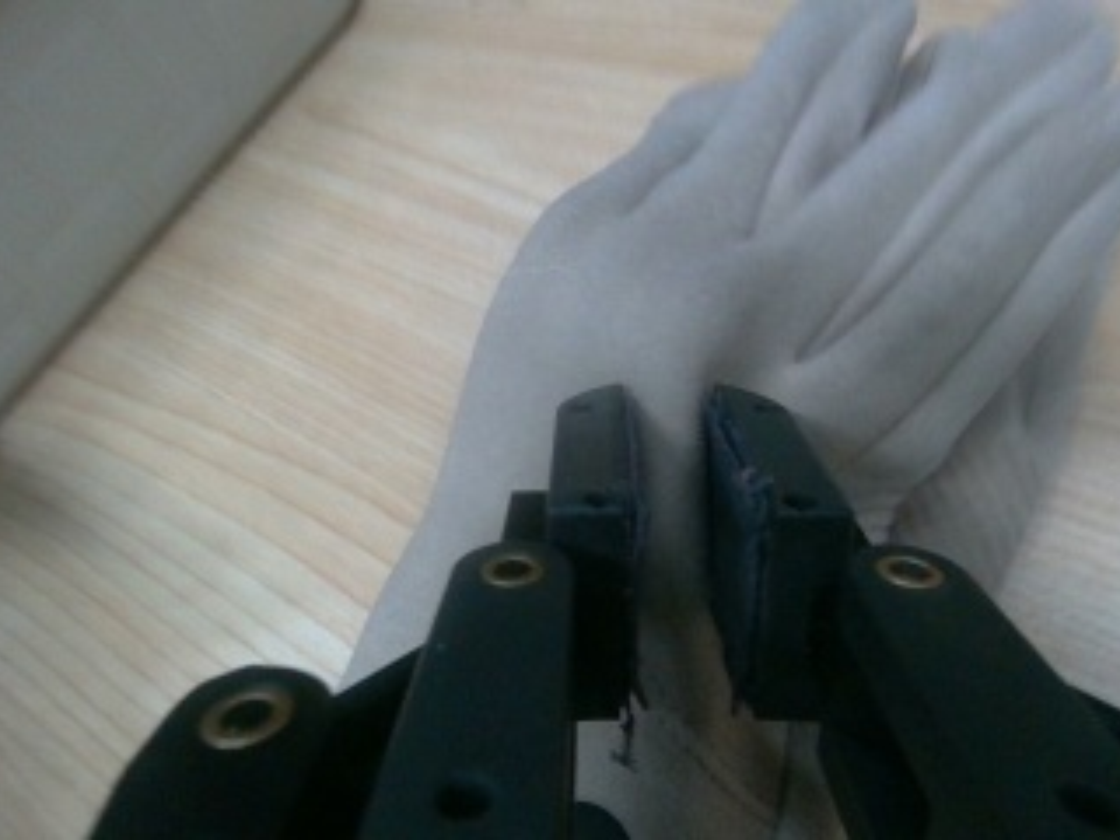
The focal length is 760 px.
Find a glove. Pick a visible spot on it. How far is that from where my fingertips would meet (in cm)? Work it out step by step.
Where the fingertips would meet: pixel (650, 463), depth ≈ 11.2 cm
Glove: pixel (834, 250), depth ≈ 11.4 cm
Forward = object depth - fingertip depth = 11.4 - 11.2 = 0.2 cm
Right of the fingertips ≈ 2.8 cm
Down from the fingertips ≈ -3.2 cm
Distance = √(forward² + right² + down²) = √(0.2² + 2.8² + (-3.2)²) = 4.3 cm
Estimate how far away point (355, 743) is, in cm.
6.1
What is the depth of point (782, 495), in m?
0.075
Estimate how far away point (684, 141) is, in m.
0.136
